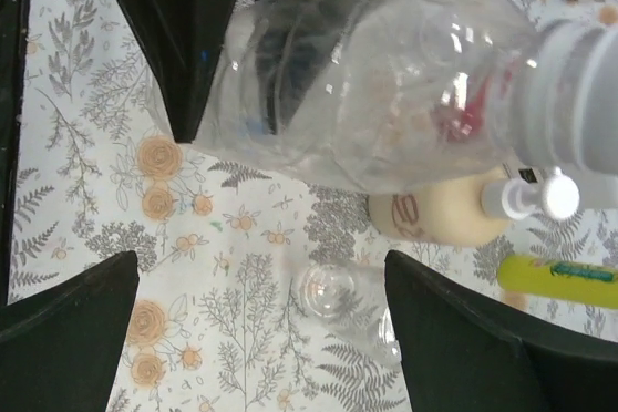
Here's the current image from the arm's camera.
Prompt: To wedge a folded napkin into the gap between the beige pump soap bottle at (461, 212) and the slim yellow bottle at (567, 280), which side of the slim yellow bottle at (567, 280) should it go against, from the camera's view: right or left?
Response: left

Prompt: To slide the beige pump soap bottle at (461, 212) to the horizontal centre of the photo, which way should it move, right or left?
Response: left

Prompt: To tow the slim yellow bottle at (567, 280) further from the centre of the photo, which side of it should the rope be tied to, right or left?
Response: right

Prompt: After mirroring the image left-to-right, which would appear higher, the slim yellow bottle at (567, 280) or the beige pump soap bottle at (461, 212)?
Response: the beige pump soap bottle

